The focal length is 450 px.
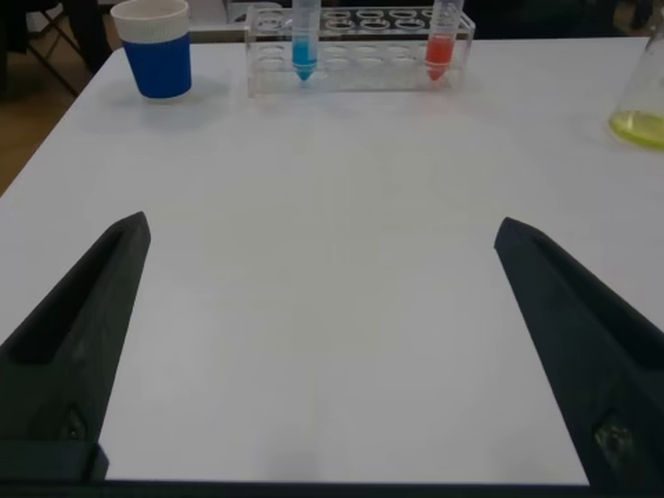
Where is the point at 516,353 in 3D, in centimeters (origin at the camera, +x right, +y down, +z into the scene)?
(10.6, 6.1, 27.1)

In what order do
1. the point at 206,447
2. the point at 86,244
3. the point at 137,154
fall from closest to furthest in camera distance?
the point at 206,447 < the point at 86,244 < the point at 137,154

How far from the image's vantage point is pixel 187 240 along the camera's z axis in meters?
0.321

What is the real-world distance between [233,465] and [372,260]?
0.532 ft

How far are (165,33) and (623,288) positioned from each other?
0.438 m

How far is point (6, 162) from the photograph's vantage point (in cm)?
159.6

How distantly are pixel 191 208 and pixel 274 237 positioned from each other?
0.249 ft

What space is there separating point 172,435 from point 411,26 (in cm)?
50.5

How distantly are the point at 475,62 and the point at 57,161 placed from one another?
49.9 cm

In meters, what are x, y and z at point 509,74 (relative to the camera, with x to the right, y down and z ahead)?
(0.213, -0.211, 0.562)

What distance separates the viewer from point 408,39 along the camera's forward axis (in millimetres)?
530

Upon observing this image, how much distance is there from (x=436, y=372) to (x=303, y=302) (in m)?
0.089

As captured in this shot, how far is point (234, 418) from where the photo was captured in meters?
0.229

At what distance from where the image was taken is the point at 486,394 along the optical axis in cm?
25.0

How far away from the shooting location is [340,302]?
29.0cm

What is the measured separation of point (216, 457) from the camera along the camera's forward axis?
0.702 feet

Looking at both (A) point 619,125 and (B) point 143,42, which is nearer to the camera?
(B) point 143,42

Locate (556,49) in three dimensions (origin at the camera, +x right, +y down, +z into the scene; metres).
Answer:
(0.298, -0.267, 0.626)

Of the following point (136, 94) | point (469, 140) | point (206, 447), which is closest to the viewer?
point (206, 447)

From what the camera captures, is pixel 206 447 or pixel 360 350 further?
pixel 360 350

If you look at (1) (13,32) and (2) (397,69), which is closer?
(2) (397,69)

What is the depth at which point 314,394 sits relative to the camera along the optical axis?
24.2 cm

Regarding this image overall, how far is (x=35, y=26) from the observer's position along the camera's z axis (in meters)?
2.632
